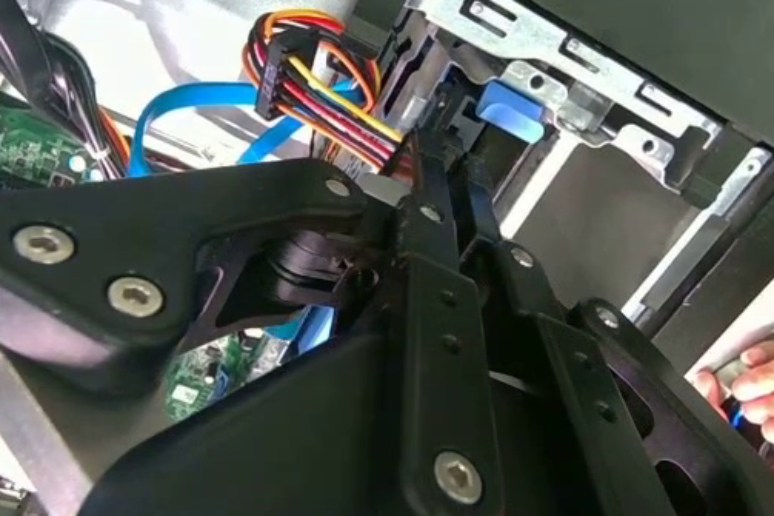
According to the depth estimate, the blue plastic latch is 15 cm from the camera.
